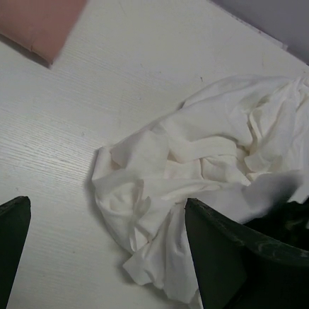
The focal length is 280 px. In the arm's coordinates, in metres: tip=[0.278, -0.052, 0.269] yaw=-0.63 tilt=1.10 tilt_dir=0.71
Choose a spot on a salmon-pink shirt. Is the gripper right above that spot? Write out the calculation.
Salmon-pink shirt: pixel (27, 21)
Spot straight below the gripper: (38, 212)
Error right in the image ≈ -0.034 m
Error up in the image ≈ 0.255 m
Image right, in the arm's axes = (cos(yaw), sin(yaw)) = (cos(-0.63), sin(-0.63)) = (0.808, -0.589)
Image up, in the arm's axes = (-sin(yaw), cos(yaw)) = (0.589, 0.808)
Move = error right * image right + error up * image up = -0.034 * (0.808, -0.589) + 0.255 * (0.589, 0.808) = (0.123, 0.226) m
New position = tip + move = (0.278, -0.052) + (0.123, 0.226) = (0.401, 0.174) m
Length of the move = sqrt(0.123^2 + 0.226^2) = 0.257 m
Lined up (within 0.02 m)? 0.257 >= 0.02, so no
